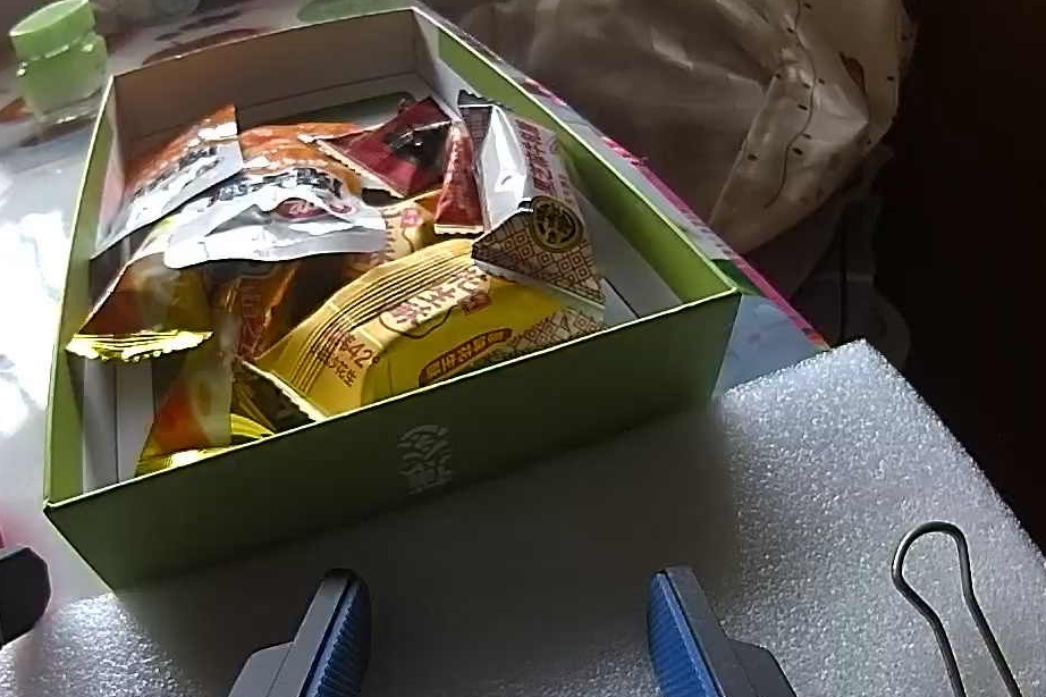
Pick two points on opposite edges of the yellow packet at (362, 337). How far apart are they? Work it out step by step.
Physical size ≈ 6.1 cm
Endpoints: (261, 371), (525, 284)
Apparent size = sqrt((525 - 261)^2 + (371 - 284)^2) = 278 px
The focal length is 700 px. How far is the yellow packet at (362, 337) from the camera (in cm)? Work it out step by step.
Depth = focal length * physical size / apparent size = 700 * 6.1 / 278 = 15.4 cm
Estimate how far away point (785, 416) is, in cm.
15.5
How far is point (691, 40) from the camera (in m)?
0.55
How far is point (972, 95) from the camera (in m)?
0.59
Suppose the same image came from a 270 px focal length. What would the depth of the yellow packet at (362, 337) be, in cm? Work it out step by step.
Depth = focal length * physical size / apparent size = 270 * 6.1 / 278 = 5.9 cm
